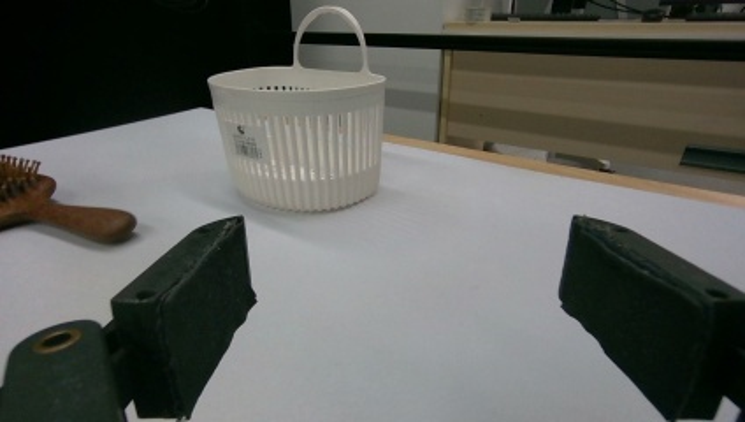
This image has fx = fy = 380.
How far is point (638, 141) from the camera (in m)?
1.223
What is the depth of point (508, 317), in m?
0.210
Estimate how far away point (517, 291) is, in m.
0.230
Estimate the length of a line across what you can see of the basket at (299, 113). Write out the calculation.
True span: about 13.8 cm
Opposite edges: (222, 134), (384, 94)
Apparent span = sqrt((384 - 222)^2 + (134 - 94)^2) = 167 px
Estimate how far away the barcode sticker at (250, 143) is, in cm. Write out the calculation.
True span: about 2.6 cm
Opposite edges: (250, 127), (250, 159)
Apparent span = 159 - 127 = 32 px
Depth = focal length * true span / apparent span = 380 * 2.6 / 32 = 30.9 cm
